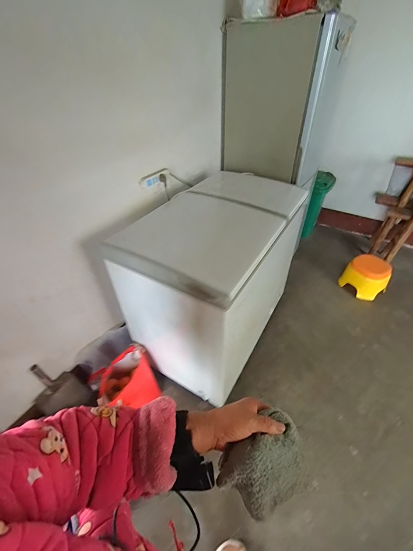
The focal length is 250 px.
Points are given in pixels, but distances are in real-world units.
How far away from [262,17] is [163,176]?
92.2 cm

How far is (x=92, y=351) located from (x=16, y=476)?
1.219 m

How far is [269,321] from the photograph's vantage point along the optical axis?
1731mm

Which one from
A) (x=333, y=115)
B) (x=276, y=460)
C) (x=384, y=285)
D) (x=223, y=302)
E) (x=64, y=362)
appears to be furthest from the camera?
(x=333, y=115)

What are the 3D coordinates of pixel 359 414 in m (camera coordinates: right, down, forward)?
(0.801, 0.728, 1.303)

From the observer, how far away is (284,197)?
5.138ft

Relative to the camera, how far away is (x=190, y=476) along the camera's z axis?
0.349 m

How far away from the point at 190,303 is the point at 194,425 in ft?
2.815

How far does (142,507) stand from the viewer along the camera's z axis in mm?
1010

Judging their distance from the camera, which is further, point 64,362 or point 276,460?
point 64,362

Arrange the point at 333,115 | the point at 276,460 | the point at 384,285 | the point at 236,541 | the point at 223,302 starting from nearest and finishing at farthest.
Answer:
the point at 276,460, the point at 223,302, the point at 236,541, the point at 384,285, the point at 333,115

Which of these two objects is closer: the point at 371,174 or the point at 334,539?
the point at 334,539

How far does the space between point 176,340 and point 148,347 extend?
165 mm

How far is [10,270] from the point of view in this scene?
3.190ft

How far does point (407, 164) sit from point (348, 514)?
2.252 meters

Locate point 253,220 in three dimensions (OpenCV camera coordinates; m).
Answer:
(0.246, -0.285, 1.299)

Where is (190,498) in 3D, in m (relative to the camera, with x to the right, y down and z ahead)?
(-0.069, 0.935, 1.045)

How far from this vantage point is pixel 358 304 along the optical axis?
1892mm

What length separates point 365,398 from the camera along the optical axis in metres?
1.371

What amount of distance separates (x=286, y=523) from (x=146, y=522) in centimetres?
55.9

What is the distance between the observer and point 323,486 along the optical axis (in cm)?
108.5

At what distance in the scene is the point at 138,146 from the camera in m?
1.148

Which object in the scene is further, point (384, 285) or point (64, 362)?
point (384, 285)
